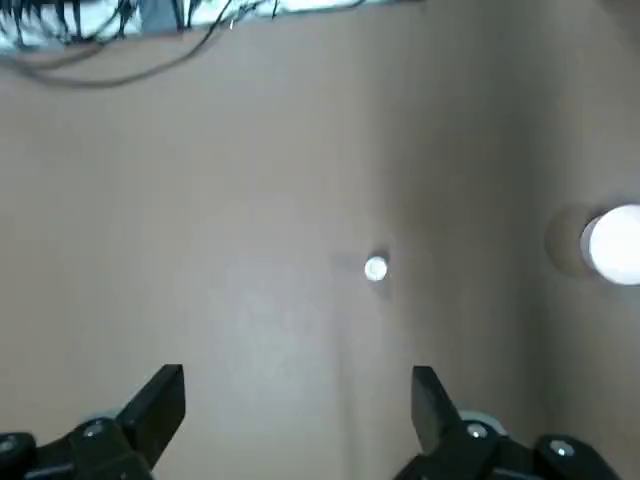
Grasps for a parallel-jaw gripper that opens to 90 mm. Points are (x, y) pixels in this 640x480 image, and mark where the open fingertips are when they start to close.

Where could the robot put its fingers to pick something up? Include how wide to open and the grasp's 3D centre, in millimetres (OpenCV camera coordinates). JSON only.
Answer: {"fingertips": [[363, 279], [386, 254]], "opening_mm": 55, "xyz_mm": [86, 35, 634]}

